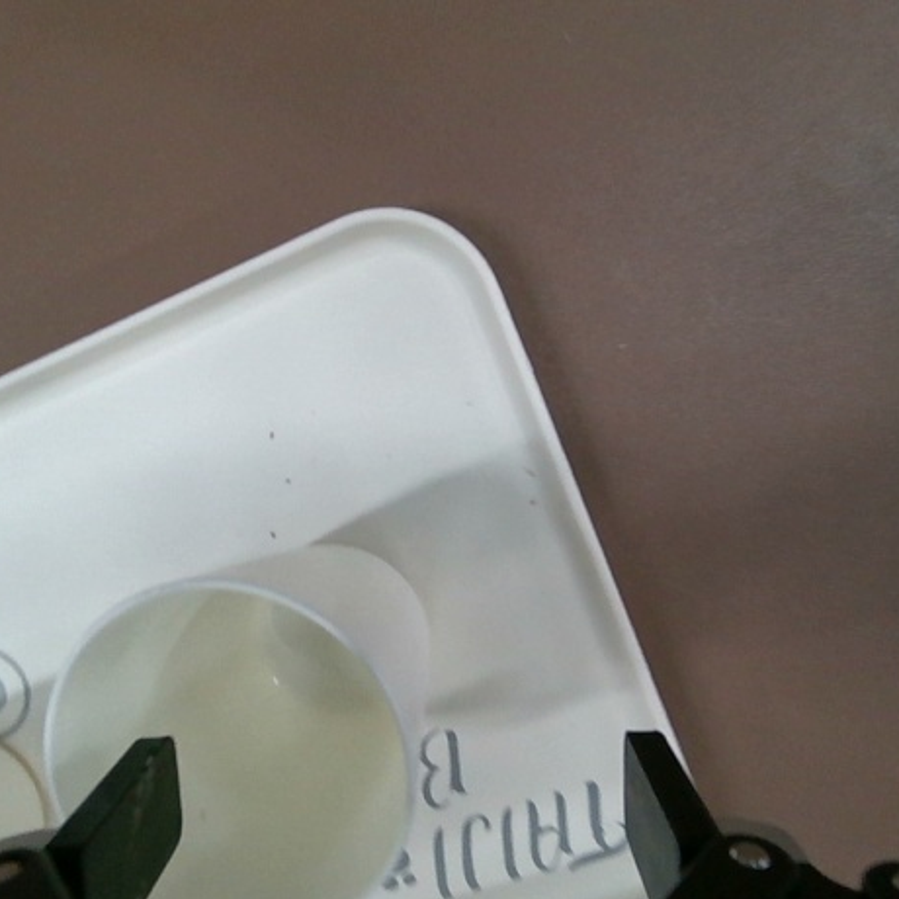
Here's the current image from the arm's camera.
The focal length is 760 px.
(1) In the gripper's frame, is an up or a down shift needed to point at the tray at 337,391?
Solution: Up.
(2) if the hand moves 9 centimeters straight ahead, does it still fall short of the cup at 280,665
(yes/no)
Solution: No.
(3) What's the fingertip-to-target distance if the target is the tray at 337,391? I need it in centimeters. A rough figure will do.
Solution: Around 10 centimeters.
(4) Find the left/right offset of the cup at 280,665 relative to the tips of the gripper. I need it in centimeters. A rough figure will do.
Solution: Left by 4 centimeters.
